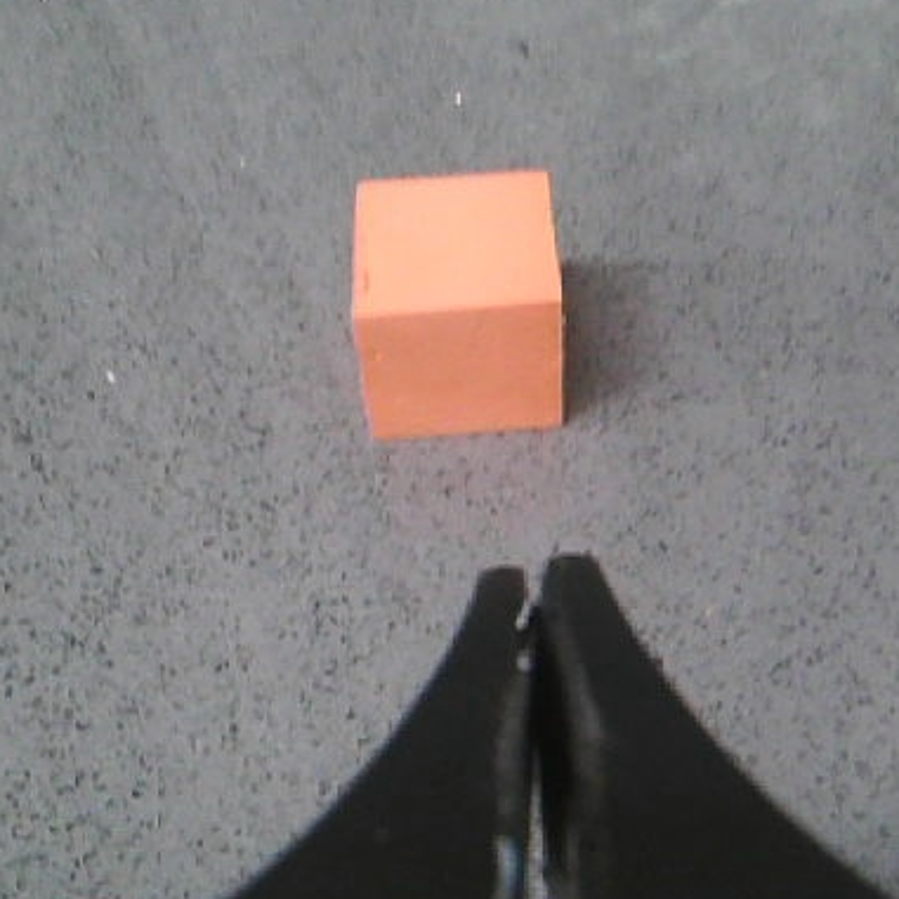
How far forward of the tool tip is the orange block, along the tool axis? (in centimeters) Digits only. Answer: 23.1
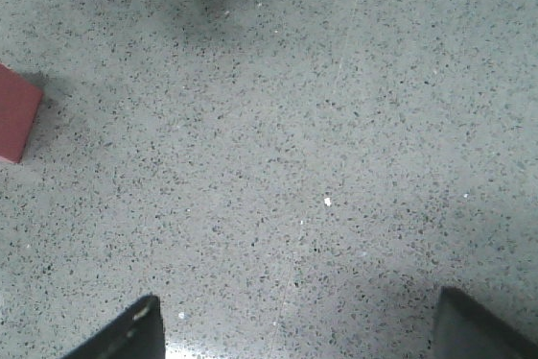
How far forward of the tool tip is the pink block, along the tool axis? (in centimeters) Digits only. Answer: 24.6
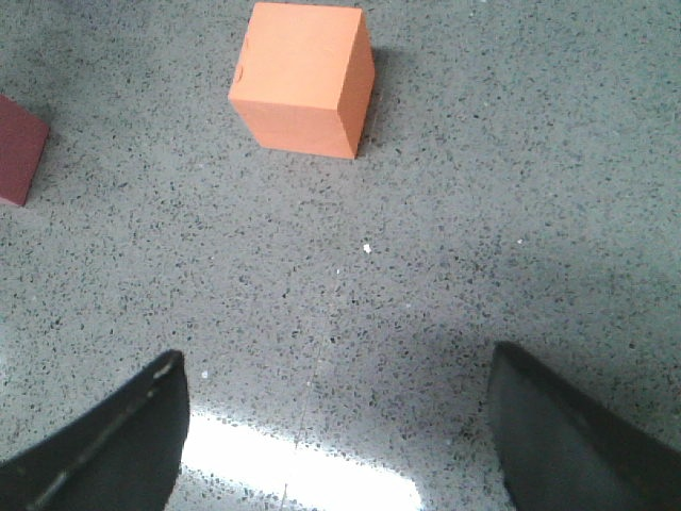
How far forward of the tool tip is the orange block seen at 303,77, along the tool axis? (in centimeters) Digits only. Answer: 18.6
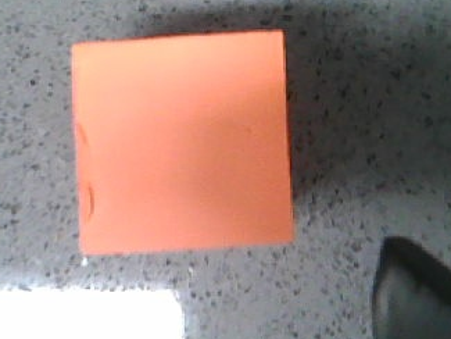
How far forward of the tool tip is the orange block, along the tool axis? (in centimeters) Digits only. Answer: 8.2
